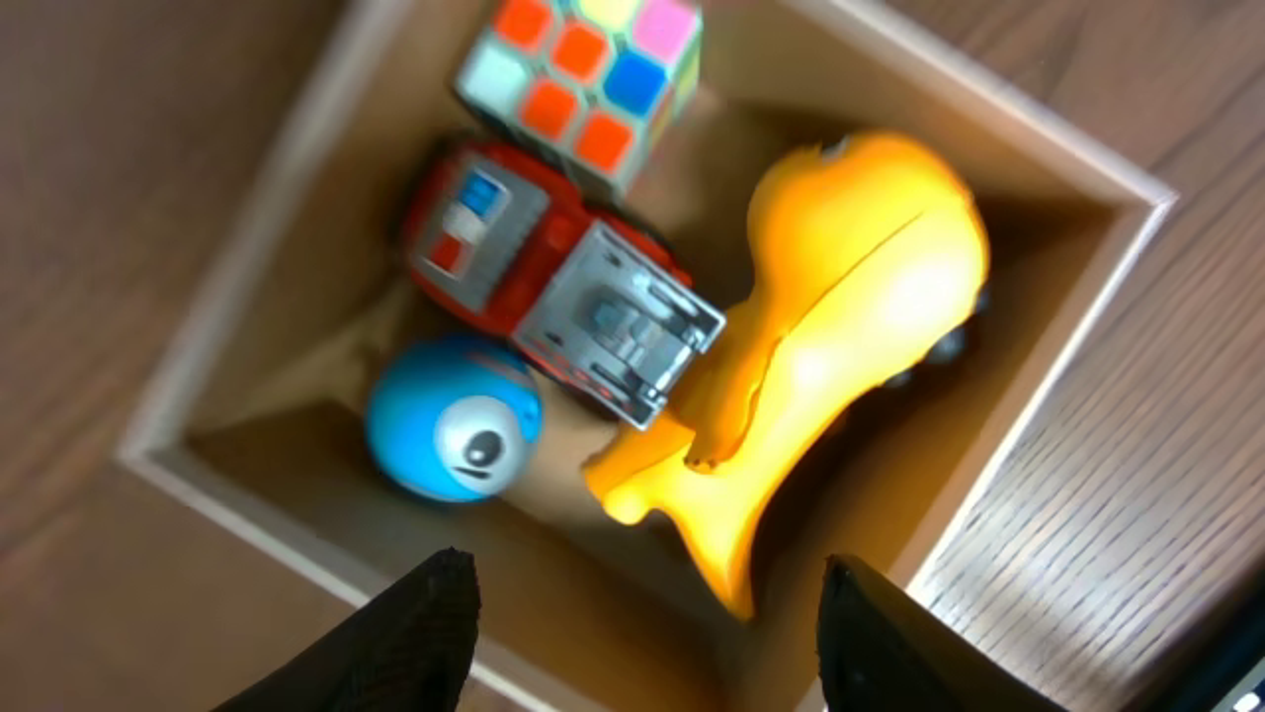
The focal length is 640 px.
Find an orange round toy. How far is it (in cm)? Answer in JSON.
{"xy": [866, 240], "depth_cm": 16.2}
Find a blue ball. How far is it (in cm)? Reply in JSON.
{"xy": [455, 402], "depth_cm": 19.9}
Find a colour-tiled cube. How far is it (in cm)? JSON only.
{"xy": [578, 76], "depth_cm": 18.9}
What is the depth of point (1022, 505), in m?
0.257
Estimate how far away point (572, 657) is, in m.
0.190
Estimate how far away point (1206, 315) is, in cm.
24.9
